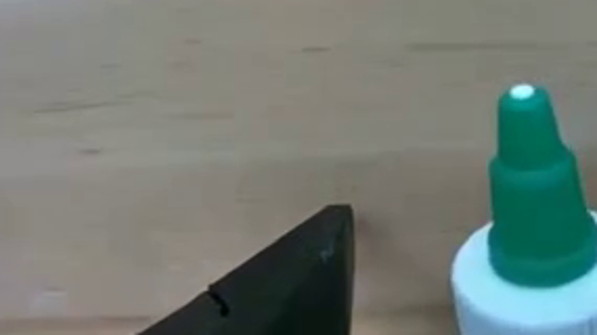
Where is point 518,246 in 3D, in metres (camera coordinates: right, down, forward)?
(0.028, 0.010, 0.083)

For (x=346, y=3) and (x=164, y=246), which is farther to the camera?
(x=164, y=246)

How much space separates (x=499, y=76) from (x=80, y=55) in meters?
0.063

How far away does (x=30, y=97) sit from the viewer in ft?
0.380

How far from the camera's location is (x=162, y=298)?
133 mm

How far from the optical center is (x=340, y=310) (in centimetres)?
9.7

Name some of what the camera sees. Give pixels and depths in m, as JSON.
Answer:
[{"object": "green bottle", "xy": [545, 304], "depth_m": 0.081}]

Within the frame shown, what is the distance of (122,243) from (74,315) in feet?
0.072

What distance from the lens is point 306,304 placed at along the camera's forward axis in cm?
8.0

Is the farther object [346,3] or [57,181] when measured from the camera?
[57,181]

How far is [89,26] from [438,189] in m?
0.059

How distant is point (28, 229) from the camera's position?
0.130 meters

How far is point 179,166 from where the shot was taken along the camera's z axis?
0.382 feet

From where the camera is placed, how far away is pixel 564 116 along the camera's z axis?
98mm

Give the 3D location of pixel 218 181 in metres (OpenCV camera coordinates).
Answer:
(-0.012, 0.002, 0.116)

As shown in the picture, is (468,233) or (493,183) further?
(468,233)

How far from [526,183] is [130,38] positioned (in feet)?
0.204

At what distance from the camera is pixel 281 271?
83 mm
